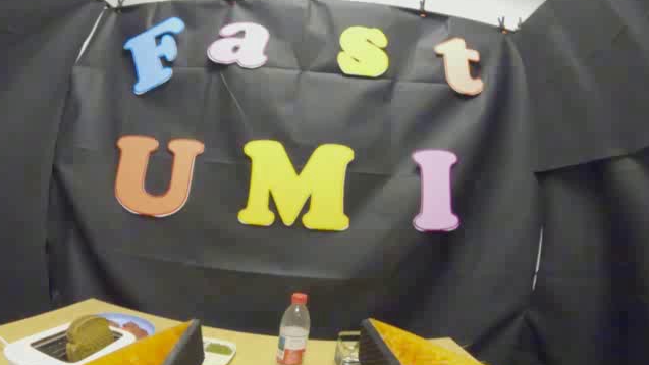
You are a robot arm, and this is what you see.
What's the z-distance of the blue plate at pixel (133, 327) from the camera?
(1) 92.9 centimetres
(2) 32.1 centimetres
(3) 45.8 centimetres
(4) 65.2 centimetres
(4) 65.2 centimetres
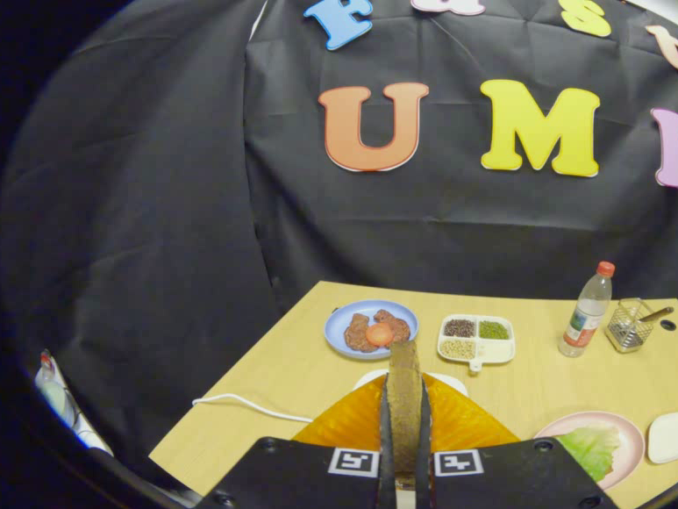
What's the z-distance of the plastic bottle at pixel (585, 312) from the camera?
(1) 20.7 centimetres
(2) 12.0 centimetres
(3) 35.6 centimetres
(3) 35.6 centimetres
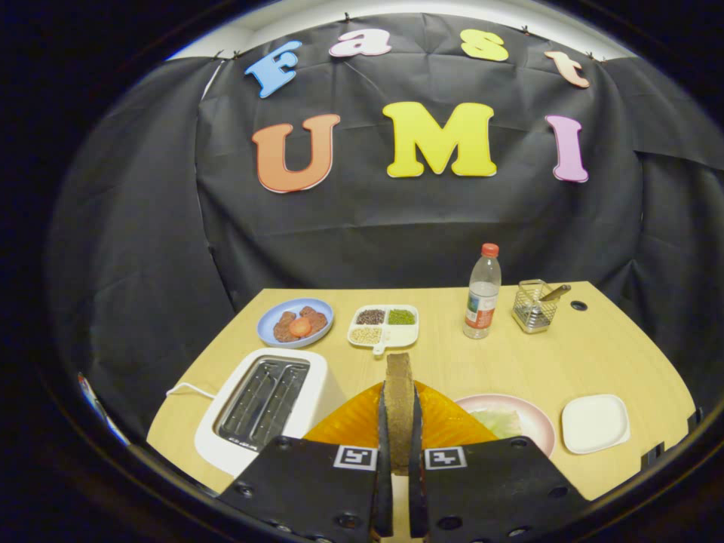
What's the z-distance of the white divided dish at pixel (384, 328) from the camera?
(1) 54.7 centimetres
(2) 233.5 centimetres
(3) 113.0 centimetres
(1) 54.7 centimetres
